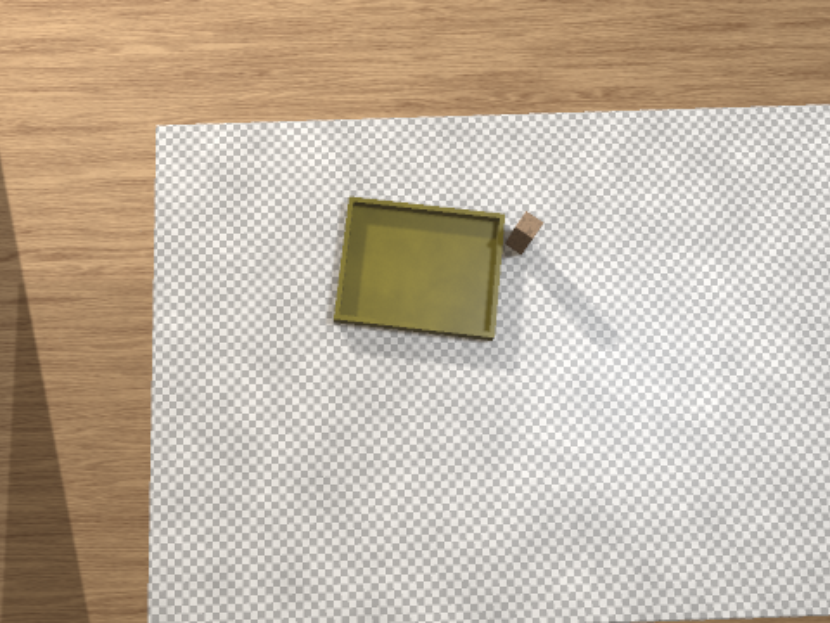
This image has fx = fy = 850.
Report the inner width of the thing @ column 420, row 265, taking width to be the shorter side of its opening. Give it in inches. Roughly 5.7 inches
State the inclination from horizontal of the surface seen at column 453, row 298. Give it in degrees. Roughly 0 deg
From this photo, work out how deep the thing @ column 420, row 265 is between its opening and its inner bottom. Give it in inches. Roughly 0.6 inches
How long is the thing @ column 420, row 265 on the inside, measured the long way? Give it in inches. Roughly 7.1 inches
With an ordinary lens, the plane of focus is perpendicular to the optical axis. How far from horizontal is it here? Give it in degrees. Roughly 13 deg
